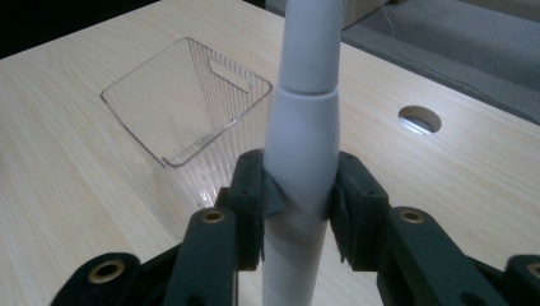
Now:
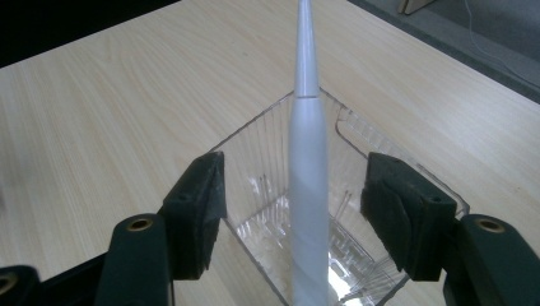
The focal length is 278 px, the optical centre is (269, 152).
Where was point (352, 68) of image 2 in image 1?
[258, 53]
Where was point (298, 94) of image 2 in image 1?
moved
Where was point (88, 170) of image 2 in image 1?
[31, 146]
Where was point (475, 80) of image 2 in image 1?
[353, 53]
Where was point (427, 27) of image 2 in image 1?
[360, 39]
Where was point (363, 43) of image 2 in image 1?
[268, 36]
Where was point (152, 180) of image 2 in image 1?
[89, 146]
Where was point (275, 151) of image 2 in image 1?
[174, 95]
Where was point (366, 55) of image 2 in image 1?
[270, 43]
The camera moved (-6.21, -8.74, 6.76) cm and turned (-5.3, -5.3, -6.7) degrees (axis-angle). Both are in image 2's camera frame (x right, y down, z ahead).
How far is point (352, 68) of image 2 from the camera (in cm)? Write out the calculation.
Same point in image 1: (258, 53)
Lens distortion: small
With the camera's turn undone = (258, 53) rotated by (5.3, 5.3, 6.7) degrees = (297, 24)
Disparity in x = 297 − 352 = -55 px
Pixels from centre = 297 − 269 = 28 px
Depth = (focal length × move right − pixels from centre × move ahead) ÷ disparity = (278 × (-6.21) − 28 × 6.76) ÷ (-55) = (-1726.38 − 189.28) ÷ (-55) = -1915.66 ÷ (-55) = 34.8 cm
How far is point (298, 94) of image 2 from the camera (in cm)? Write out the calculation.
Same point in image 1: it moved, so can't triangulate
Estimated depth ≈ 15.7 cm
